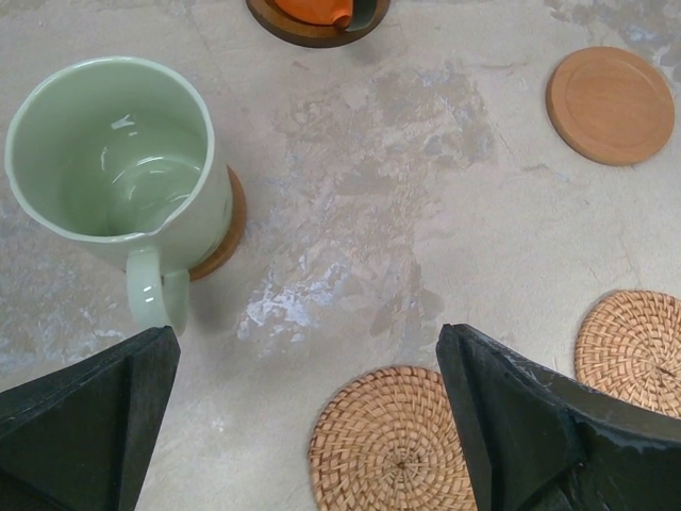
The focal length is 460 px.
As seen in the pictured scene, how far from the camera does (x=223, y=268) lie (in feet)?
0.913

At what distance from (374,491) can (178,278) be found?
15.9 centimetres

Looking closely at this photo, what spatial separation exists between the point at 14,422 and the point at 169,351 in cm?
6.9

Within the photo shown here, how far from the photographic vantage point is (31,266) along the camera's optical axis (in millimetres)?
270

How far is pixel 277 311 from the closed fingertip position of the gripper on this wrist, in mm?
130

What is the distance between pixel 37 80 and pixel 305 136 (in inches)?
7.21

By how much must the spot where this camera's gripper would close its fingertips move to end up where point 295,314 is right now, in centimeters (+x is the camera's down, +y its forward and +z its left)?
(0.9, 12.7, 1.7)

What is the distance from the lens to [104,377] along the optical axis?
10.1 centimetres

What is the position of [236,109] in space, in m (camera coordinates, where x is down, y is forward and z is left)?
(-0.098, 0.305, 0.069)

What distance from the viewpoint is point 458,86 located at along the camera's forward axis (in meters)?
0.321

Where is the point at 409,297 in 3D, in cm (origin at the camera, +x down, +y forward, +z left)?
(2.6, 28.2, -4.2)

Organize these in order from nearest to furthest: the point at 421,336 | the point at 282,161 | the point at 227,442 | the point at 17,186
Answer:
the point at 17,186 → the point at 227,442 → the point at 421,336 → the point at 282,161

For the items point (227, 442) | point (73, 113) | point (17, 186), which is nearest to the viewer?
point (17, 186)

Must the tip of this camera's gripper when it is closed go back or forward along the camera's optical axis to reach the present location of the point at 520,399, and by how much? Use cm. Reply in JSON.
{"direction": "back", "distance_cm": 5.5}

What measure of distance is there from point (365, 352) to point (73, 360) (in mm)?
169

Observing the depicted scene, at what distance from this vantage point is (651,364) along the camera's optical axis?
278mm

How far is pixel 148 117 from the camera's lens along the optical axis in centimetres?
23.4

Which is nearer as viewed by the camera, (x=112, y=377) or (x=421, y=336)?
(x=112, y=377)

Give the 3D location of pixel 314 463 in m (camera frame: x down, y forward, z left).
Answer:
(0.115, 0.252, 0.015)

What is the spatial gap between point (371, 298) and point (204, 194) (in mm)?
126

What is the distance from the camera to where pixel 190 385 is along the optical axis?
0.261m

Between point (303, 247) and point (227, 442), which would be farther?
point (303, 247)

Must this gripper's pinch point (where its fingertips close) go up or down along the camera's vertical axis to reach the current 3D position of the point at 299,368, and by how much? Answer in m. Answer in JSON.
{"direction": "down", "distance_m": 0.040}

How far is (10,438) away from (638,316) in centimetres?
32.1

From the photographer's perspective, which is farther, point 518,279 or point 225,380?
point 518,279

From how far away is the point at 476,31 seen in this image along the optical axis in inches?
13.13

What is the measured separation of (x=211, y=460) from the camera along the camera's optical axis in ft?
0.827
